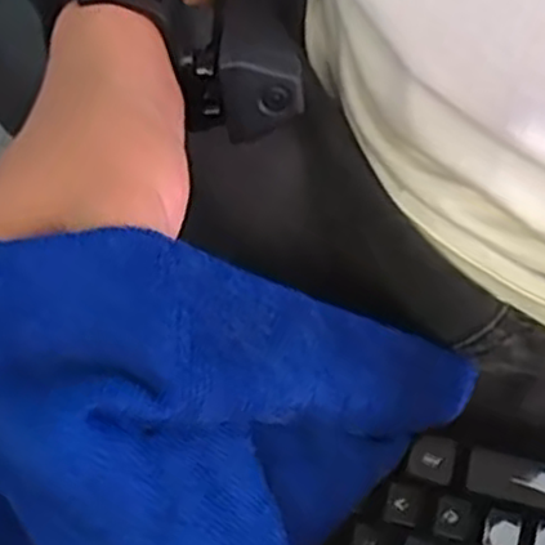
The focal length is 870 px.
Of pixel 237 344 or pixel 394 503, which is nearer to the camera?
pixel 237 344

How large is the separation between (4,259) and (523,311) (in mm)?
215

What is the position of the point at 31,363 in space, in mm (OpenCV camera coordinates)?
(-66, 25, 238)

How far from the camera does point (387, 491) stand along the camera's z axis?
0.324 m

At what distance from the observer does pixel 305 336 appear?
0.283 m

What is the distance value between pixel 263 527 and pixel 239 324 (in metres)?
0.061

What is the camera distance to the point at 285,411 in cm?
26.1

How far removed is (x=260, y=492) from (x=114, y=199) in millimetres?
96

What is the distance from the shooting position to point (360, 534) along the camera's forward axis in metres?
0.315

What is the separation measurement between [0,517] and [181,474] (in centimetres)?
9.8

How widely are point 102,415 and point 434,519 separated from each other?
0.503 feet

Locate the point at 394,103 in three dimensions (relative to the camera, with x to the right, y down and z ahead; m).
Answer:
(0.047, -0.064, 0.341)

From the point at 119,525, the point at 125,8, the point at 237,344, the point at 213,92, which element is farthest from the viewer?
the point at 213,92

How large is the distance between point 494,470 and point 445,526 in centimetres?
3.0

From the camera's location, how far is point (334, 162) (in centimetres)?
38.7

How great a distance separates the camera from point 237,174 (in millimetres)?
380

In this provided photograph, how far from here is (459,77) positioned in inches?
12.01

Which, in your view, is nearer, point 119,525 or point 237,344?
point 119,525

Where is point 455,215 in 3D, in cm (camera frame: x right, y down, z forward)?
(7.4, -2.2, 35.6)

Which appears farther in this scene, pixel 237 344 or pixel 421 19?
pixel 421 19

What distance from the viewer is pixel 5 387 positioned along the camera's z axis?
0.235 metres

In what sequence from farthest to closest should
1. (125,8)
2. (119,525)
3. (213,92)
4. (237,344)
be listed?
(213,92) → (125,8) → (237,344) → (119,525)

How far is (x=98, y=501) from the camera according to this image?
0.750ft
